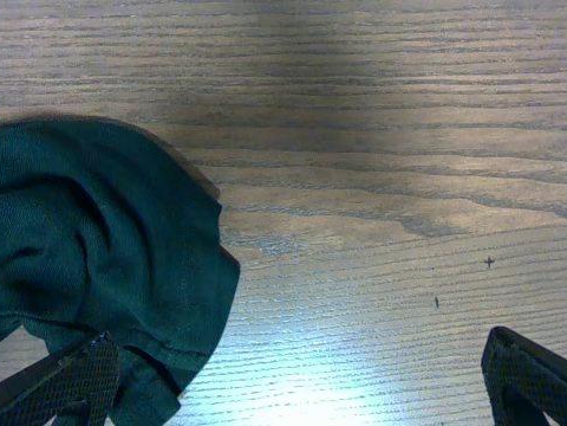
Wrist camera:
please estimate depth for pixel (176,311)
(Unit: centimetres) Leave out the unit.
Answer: 19.2
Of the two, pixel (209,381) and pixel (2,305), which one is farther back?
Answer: pixel (209,381)
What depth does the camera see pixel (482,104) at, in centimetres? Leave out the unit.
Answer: 22.1
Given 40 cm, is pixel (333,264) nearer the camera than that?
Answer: Yes.
